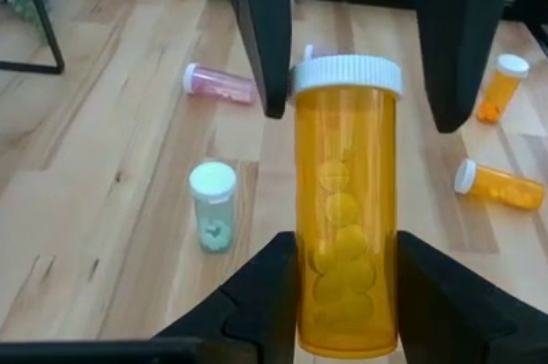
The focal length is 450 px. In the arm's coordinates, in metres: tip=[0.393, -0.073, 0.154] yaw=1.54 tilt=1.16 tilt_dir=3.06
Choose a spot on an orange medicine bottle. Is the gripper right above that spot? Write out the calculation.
Orange medicine bottle: pixel (345, 200)
Where the gripper would land: (341, 253)
Error right in the image ~ -0.003 m
Error up in the image ~ -0.003 m
Image right, in the arm's axes = (cos(yaw), sin(yaw)) = (cos(1.54), sin(1.54)) = (0.031, 1.000)
Image up, in the arm's axes = (-sin(yaw), cos(yaw)) = (-1.000, 0.031)
Move = error right * image right + error up * image up = -0.003 * (0.031, 1.000) + (-0.003) * (-1.000, 0.031) = (0.003, -0.003) m
New position = tip + move = (0.393, -0.073) + (0.003, -0.003) = (0.396, -0.076) m
Length of the move = sqrt(0.003**2 + (-0.003)**2) = 0.004 m
Lined up (within 0.02 m)? 0.004 < 0.02, so yes
